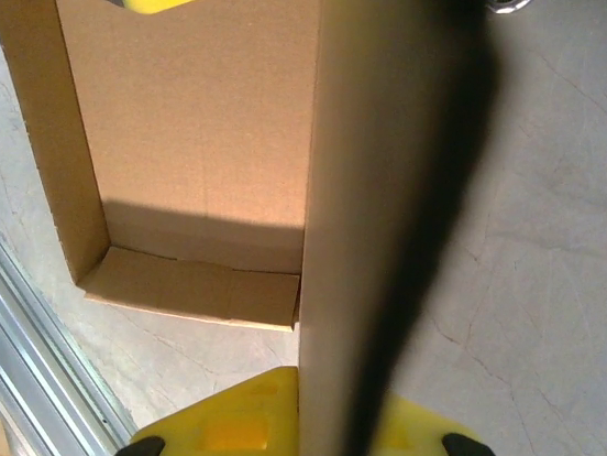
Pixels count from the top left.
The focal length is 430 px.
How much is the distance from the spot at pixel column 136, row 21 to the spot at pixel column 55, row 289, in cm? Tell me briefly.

Looks like 22.7 centimetres.

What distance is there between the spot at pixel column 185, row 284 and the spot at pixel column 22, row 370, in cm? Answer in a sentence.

My estimate is 18.6 centimetres.

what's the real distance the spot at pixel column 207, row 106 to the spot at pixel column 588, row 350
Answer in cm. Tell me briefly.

Approximately 26.7 centimetres.

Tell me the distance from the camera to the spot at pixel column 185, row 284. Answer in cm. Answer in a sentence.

It's roughly 28.4 centimetres from the lens.

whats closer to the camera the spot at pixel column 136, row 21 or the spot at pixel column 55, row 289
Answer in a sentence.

The spot at pixel column 136, row 21 is nearer.

